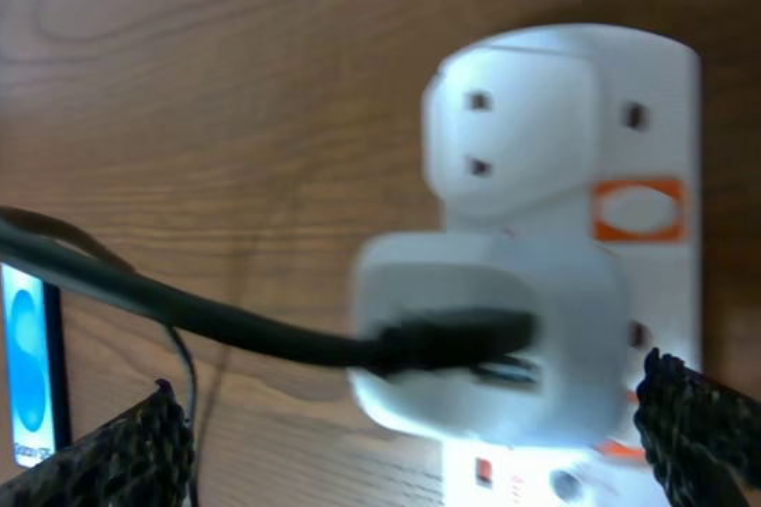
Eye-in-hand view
What's the forward offset of the phone at (x=37, y=366) from the fingertips along the tool axis? Answer: approximately 7.2 inches
How far apart sideways are the gripper tips and the phone at (x=37, y=366), and in what direction? Answer: 10.0 inches left
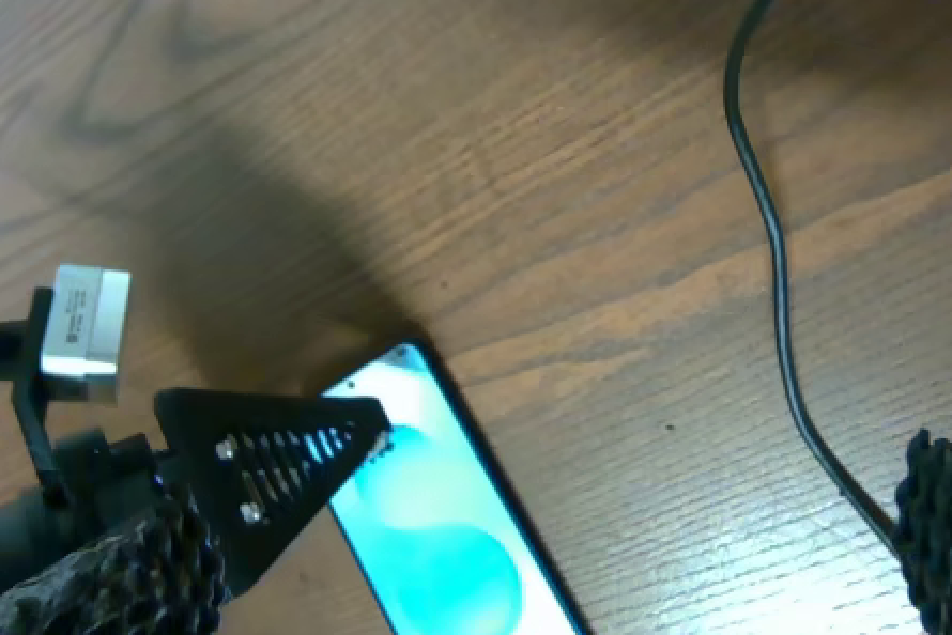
What's the forward offset of the phone at (x=476, y=603) from the fingertips along the tool axis? Answer: approximately 5.4 inches
How far apart sideways are the gripper tips and the phone at (x=476, y=603), and in what direction? Answer: 1.0 inches left
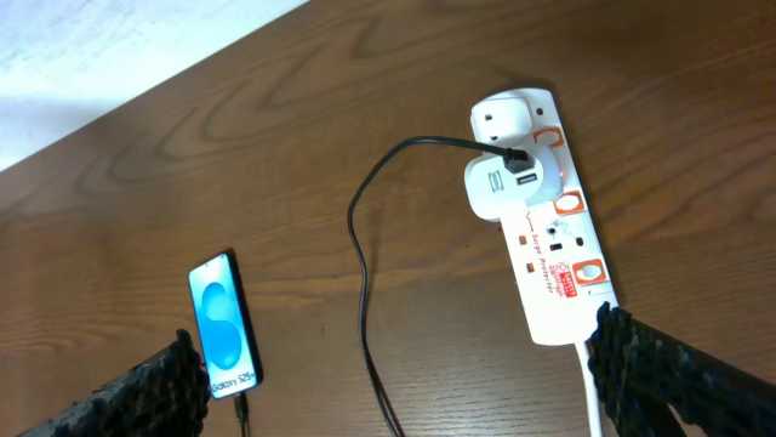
What's the forward offset of the phone at (x=230, y=351) from the fingertips along the tool axis? Answer: approximately 10.6 inches
How far apart sideways are the gripper tips and the phone at (x=230, y=351), and in what direction? Answer: 7.0 inches left
